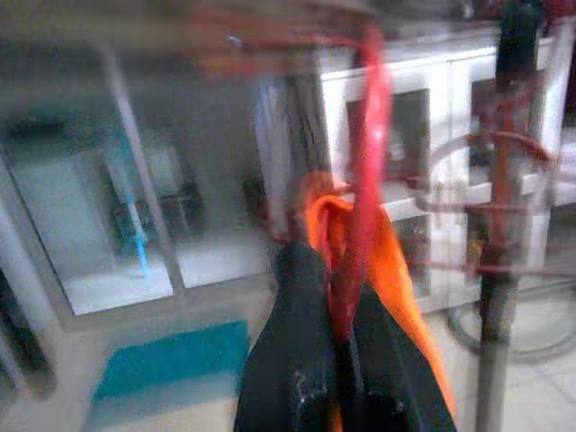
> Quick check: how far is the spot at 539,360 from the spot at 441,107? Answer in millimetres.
Estimated: 720 millimetres.
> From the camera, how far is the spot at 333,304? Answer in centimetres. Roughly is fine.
7 centimetres, roughly.
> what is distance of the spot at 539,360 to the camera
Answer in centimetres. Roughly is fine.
I'd say 96 centimetres.
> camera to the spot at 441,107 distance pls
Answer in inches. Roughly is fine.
Depth: 38 inches.
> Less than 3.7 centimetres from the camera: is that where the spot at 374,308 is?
No
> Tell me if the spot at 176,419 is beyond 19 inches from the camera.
Yes
